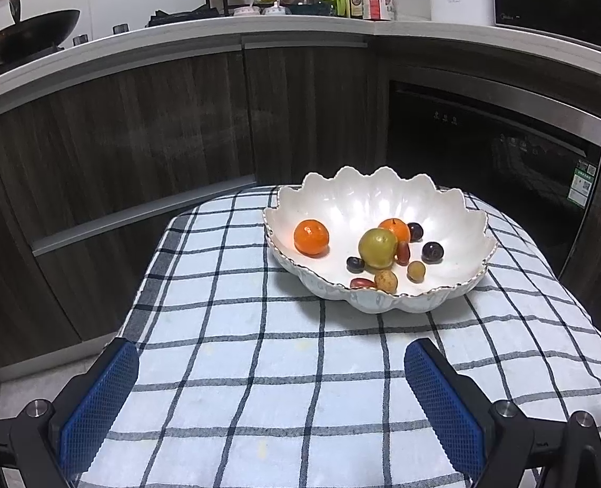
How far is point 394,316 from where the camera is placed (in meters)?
0.33

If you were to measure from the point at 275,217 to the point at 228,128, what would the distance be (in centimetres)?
39.4

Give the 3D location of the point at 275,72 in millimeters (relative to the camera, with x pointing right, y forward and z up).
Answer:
(-50, 678, 399)

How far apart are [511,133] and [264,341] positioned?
24.54 inches

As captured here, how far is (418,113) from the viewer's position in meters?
0.75

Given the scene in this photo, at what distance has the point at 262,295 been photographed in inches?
14.26

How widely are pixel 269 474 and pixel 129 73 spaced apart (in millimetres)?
686

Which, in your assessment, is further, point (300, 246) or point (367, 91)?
point (367, 91)

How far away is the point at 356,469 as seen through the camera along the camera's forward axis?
0.20 metres

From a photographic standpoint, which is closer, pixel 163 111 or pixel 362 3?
pixel 163 111

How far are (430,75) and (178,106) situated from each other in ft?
1.94

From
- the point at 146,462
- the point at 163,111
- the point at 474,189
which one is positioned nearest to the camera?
the point at 146,462

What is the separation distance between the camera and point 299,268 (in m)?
0.30

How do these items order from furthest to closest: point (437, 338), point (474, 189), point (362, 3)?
point (362, 3) > point (474, 189) > point (437, 338)

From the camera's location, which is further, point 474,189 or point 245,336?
point 474,189

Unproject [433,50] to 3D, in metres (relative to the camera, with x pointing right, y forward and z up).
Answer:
(0.328, 0.624, 0.458)

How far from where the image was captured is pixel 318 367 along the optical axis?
0.929ft

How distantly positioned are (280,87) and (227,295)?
551 millimetres

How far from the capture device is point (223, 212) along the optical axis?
52.4cm

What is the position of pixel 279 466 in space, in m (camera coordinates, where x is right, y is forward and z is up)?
(-0.012, 0.199, -0.165)

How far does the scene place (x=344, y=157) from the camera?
2.953 feet

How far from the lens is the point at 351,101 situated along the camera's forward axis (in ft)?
2.69

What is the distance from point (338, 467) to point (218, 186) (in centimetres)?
67.1
